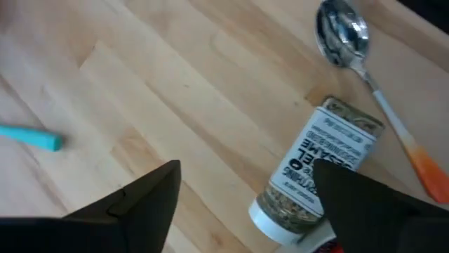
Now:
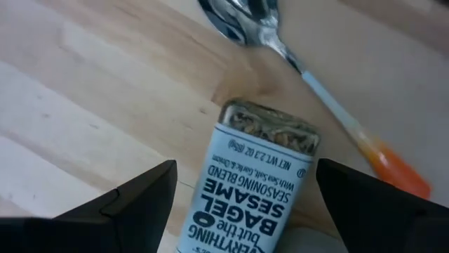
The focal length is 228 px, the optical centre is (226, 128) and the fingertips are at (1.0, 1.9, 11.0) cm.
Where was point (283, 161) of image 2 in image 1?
[357, 137]
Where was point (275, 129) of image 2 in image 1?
[355, 118]
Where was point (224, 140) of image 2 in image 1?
[322, 117]
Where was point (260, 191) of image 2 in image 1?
[337, 153]
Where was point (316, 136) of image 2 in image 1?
[381, 127]
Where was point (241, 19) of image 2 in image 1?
[343, 50]
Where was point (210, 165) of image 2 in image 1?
[308, 130]
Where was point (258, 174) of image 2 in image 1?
[339, 142]
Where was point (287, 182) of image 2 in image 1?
[357, 151]
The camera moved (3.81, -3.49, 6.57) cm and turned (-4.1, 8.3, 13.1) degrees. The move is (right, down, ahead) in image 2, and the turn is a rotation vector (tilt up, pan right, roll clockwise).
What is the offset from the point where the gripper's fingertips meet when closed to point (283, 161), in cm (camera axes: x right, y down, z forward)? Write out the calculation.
In image 1: (357, 137)
Lens distortion: small
Without the rotation = (357, 137) rotated by (4.1, -8.3, -13.1) degrees = (314, 96)
Disparity in y = 96 − 161 = -65 px
Pixels from centre = 96 − 128 = -32 px
Depth = (focal length × move down − pixels from centre × move ahead) ÷ disparity = (228 × (-3.49) − (-32) × 6.57) ÷ (-65) = (-795.72 − (-210.24)) ÷ (-65) = -585.48 ÷ (-65) = 9.0 cm
Right of the camera = (x − centre x) × depth ÷ focal length = (283 − 226) × 9.0 ÷ 228 = 2.2 cm
Down from the camera = (y − centre y) × depth ÷ focal length = (161 − 128) × 9.0 ÷ 228 = 1.3 cm
From the fingertips = (right, down, depth) − fingertips = (2.2, 1.3, 9.0) − (1.0, 1.9, 11.0) = (1.2, -0.6, -2.0) cm
Would closing now pinch that exact spot? maybe
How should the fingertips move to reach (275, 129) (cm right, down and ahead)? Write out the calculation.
In image 1: (355, 118)
Lens distortion: small
Without the rotation = (355, 118) rotated by (4.1, -8.3, -13.1) degrees = (309, 79)
Disparity in y = 79 − 129 = -50 px
Pixels from centre = 79 − 128 = -49 px
Depth = (focal length × move down − pixels from centre × move ahead) ÷ disparity = (228 × (-3.49) − (-49) × 6.57) ÷ (-50) = (-795.72 − (-321.93)) ÷ (-50) = -473.79 ÷ (-50) = 9.5 cm
Right of the camera = (x − centre x) × depth ÷ focal length = (275 − 226) × 9.5 ÷ 228 = 2.0 cm
Down from the camera = (y − centre y) × depth ÷ focal length = (129 − 128) × 9.5 ÷ 228 = 0.0 cm
From the fingertips = (right, down, depth) − fingertips = (2.0, 0.0, 9.5) − (1.0, 1.9, 11.0) = (1.0, -1.9, -1.5) cm
Would closing now pinch that exact spot? no
